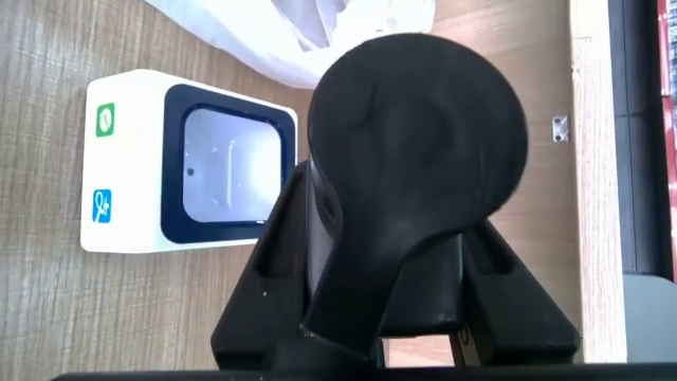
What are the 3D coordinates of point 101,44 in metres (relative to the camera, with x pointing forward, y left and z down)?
(0.201, 0.140, -0.085)

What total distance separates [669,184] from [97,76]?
1870mm

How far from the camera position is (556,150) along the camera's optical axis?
0.407m

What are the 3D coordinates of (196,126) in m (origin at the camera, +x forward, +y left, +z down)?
(0.191, 0.079, -0.034)

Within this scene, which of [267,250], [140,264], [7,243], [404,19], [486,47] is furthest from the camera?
[486,47]

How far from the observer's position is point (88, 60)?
19.6 centimetres

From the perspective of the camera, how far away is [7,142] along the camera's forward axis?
16.8 cm

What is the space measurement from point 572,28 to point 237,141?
0.295 metres

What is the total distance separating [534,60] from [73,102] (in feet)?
1.552

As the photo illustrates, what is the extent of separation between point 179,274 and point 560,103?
0.443 meters

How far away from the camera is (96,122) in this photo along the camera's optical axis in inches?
7.28

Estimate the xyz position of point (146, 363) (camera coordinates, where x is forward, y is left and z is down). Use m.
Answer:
(0.219, 0.123, 0.113)

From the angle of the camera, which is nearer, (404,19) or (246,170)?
(246,170)

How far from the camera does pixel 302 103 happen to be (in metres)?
0.352

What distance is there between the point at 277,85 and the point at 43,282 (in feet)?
0.753

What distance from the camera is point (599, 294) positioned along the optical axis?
26.5 centimetres

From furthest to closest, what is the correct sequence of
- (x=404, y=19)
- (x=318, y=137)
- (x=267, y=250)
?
(x=404, y=19) > (x=267, y=250) > (x=318, y=137)

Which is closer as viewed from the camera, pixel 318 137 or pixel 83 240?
pixel 318 137

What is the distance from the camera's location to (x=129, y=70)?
214 mm

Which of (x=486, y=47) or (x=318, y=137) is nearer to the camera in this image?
(x=318, y=137)

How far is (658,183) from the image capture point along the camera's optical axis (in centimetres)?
138.5

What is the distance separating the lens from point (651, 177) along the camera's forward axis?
4.605 feet

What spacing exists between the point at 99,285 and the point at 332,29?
0.316 m
